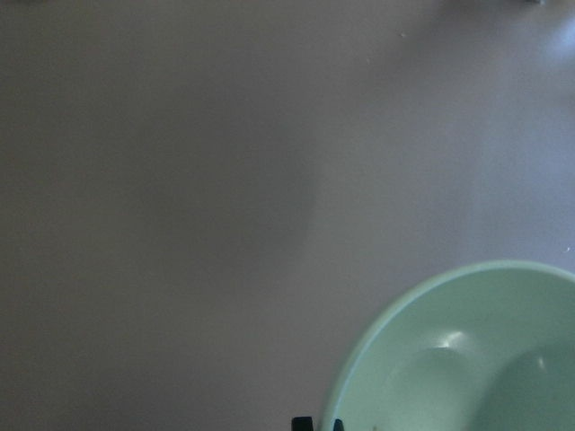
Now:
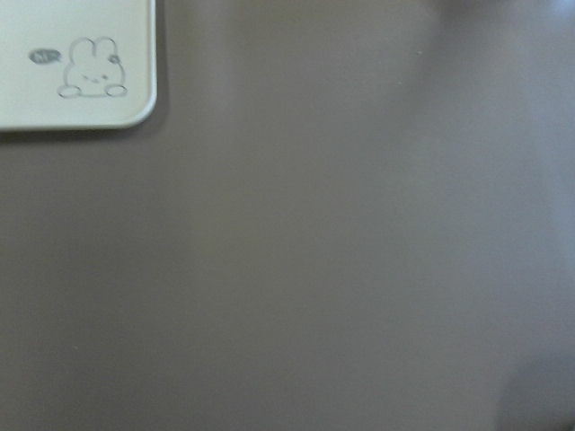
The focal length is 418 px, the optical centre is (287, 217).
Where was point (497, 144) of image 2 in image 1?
[443, 170]
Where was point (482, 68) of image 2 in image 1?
[459, 81]
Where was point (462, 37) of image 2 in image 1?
[454, 37]
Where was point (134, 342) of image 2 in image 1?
out of view
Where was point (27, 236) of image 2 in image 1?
out of view
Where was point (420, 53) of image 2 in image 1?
[406, 37]
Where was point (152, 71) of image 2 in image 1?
out of view
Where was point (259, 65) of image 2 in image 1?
out of view
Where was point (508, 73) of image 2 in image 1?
[483, 97]
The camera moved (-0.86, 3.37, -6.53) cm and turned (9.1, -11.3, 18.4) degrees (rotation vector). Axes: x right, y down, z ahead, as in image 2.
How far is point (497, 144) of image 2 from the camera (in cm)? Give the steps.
Match in image 1: (443, 170)
Lens distortion: small
Corrected for the turn = (443, 170) rotated by (-9.1, 11.3, -18.4) degrees = (526, 170)
Shift in x = 526 - 497 = 29 px
Pixels from centre = 526 - 287 = 239 px
Depth = (focal length × move right - pixels from centre × move ahead) / shift = (418 × (-0.86) - 239 × (-6.53)) / 29 = (-359.48 - (-1560.67)) / 29 = 1201.19 / 29 = 41.4 cm
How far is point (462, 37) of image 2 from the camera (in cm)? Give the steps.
Match in image 1: (454, 37)
Lens distortion: small
Corrected for the turn = (454, 37) rotated by (-9.1, 11.3, -18.4) degrees = (483, 42)
Shift in x = 483 - 462 = 21 px
Pixels from centre = 483 - 287 = 196 px
Depth = (focal length × move right - pixels from centre × move ahead) / shift = (418 × (-0.86) - 196 × (-6.53)) / 21 = (-359.48 - (-1279.88)) / 21 = 920.4 / 21 = 43.8 cm
